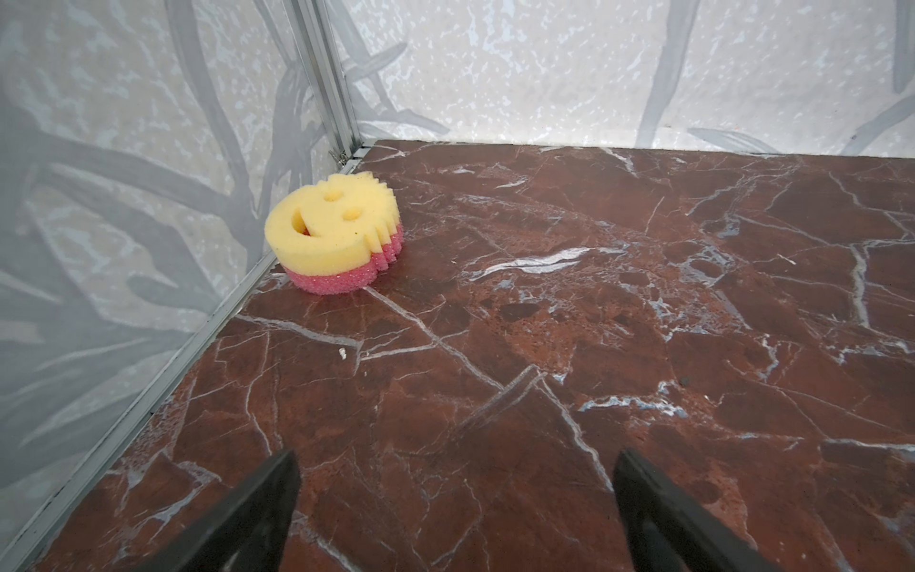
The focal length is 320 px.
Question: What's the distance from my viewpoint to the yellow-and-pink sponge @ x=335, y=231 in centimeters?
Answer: 23.6 centimeters

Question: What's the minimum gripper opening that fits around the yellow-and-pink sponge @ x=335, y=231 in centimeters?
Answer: 9.5 centimeters

